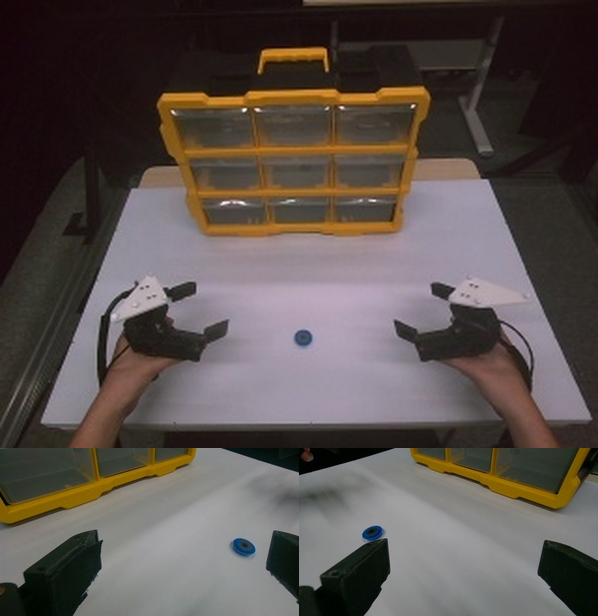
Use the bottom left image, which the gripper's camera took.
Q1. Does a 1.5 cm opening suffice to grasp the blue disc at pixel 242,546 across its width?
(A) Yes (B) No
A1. B

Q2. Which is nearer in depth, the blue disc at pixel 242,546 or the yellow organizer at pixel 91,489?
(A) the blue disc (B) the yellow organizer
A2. A

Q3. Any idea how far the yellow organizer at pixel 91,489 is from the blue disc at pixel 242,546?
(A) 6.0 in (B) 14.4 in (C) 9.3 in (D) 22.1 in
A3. C

